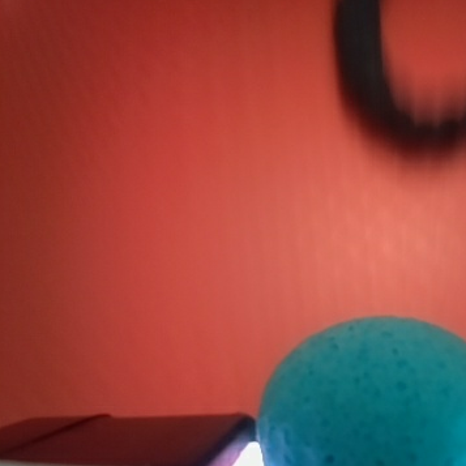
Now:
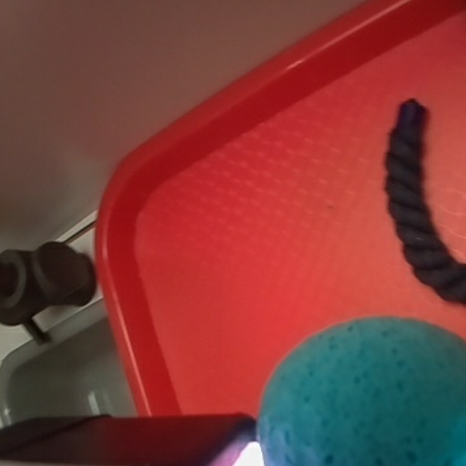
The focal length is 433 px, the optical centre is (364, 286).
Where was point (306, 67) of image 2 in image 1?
out of view
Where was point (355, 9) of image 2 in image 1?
out of view
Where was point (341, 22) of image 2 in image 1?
out of view
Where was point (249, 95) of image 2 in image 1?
out of view
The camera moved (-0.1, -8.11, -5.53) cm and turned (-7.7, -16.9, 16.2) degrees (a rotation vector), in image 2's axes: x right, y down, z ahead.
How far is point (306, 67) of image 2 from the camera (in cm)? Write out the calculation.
Match in image 1: out of view, so can't triangulate
Estimated depth ≈ 23.1 cm
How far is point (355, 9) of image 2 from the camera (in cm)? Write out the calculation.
Match in image 1: out of view, so can't triangulate
Estimated depth ≈ 22.3 cm
